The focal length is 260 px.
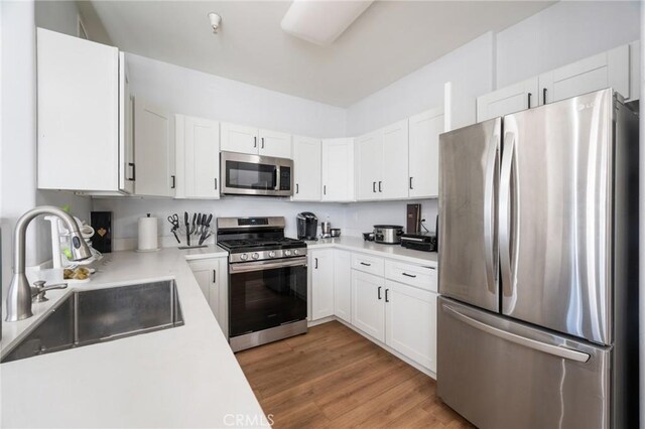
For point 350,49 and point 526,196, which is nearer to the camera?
point 526,196

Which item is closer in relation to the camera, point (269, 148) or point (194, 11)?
point (194, 11)

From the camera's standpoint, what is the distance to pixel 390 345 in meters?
2.29

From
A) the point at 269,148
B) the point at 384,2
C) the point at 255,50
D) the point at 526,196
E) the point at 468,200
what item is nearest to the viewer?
the point at 526,196

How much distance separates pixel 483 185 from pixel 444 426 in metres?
1.45

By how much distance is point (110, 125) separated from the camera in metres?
1.45

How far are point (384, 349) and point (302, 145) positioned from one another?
2343 mm

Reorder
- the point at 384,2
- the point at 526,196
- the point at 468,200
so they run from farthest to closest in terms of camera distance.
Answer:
the point at 384,2 > the point at 468,200 > the point at 526,196

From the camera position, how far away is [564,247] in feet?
3.74

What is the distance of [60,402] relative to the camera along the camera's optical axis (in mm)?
519

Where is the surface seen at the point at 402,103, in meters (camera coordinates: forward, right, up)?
(3.03, 0.94, 1.30)

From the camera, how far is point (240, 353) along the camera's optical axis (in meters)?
2.34

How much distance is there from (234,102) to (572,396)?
3526mm

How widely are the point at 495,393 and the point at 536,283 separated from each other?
2.13 ft

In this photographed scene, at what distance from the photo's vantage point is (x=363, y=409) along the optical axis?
1688 millimetres

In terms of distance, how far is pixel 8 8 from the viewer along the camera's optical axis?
1.18 meters

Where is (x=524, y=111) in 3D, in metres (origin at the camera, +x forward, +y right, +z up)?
(1.27, 0.99, 0.51)

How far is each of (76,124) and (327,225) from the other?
2.60 meters

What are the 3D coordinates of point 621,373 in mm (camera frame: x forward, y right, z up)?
(1106, 1276, -678)

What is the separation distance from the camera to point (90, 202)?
223 centimetres

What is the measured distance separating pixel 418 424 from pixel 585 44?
9.06 feet

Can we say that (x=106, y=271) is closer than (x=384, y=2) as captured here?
Yes

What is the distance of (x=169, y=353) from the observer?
0.69 meters
